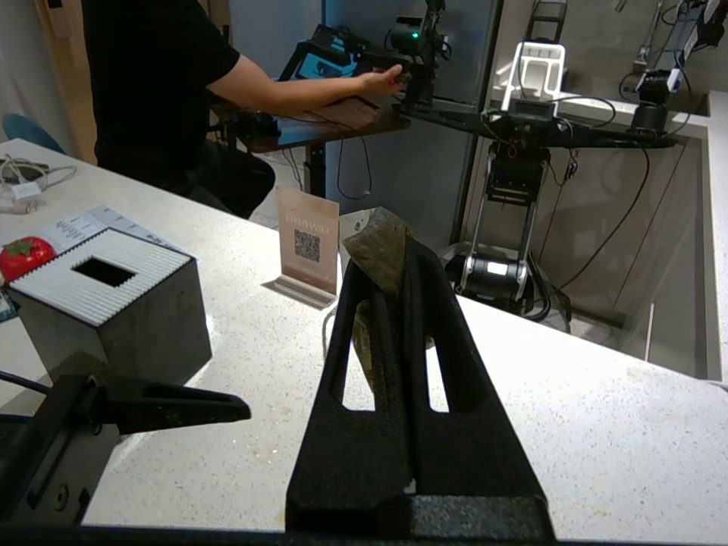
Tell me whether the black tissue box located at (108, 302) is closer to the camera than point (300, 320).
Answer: yes
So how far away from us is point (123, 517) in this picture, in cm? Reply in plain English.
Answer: Relative to the camera, point (123, 517) sits at a depth of 44.6 centimetres.
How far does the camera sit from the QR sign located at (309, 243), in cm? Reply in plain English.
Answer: The z-distance from the camera to the QR sign located at (309, 243) is 68.1 centimetres.
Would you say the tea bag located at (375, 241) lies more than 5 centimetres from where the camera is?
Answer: yes
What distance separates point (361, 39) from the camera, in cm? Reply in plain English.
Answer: Along the camera's viewing axis, point (361, 39) is 164.2 centimetres out.
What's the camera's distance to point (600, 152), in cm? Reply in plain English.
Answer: Point (600, 152) sits 159.4 centimetres from the camera.
